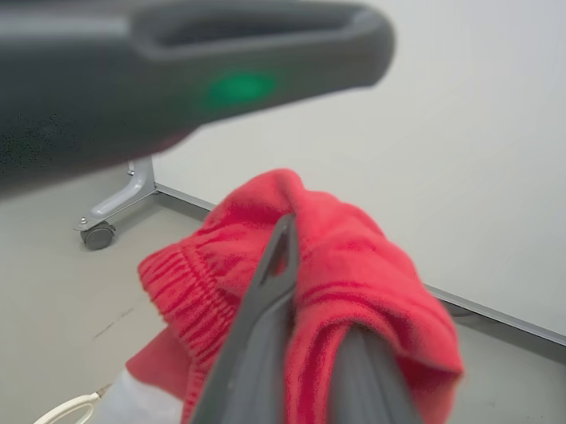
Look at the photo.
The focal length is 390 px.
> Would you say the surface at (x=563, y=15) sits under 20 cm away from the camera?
no
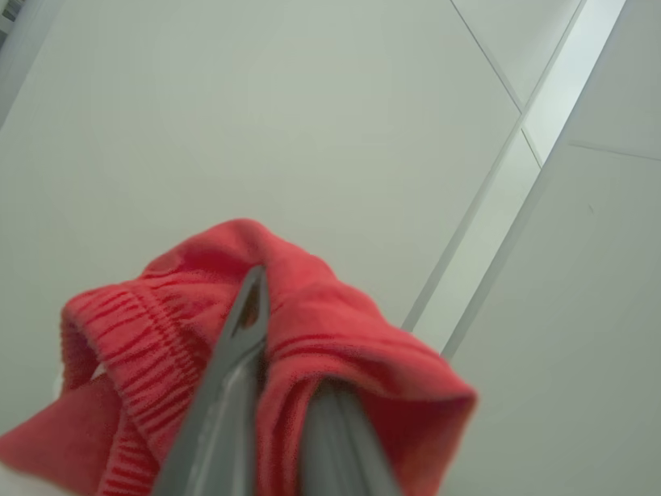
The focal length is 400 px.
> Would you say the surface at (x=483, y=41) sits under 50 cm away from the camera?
no
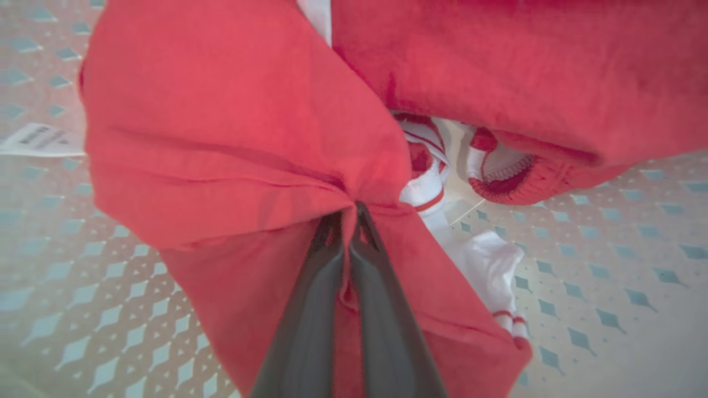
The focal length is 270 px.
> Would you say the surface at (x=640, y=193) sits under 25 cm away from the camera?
yes
